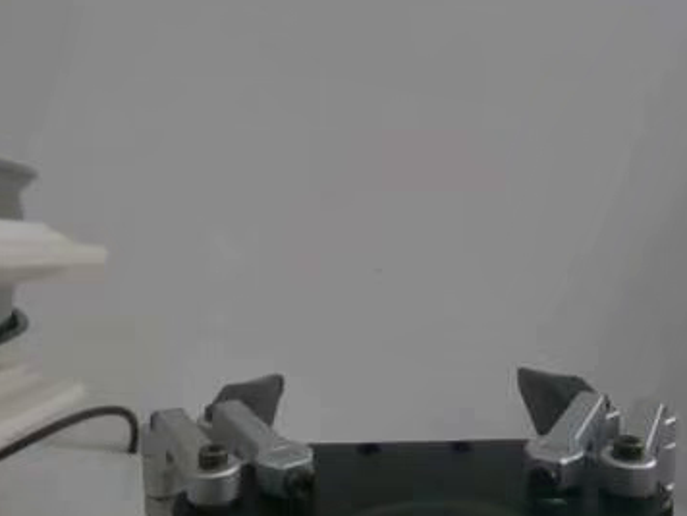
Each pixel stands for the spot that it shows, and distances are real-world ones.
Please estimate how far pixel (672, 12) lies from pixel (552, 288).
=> 30.1 centimetres
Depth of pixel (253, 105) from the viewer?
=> 58.0 centimetres
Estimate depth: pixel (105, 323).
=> 58.1 centimetres
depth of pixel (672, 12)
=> 60.6 centimetres
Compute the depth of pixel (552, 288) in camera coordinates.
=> 61.1 centimetres
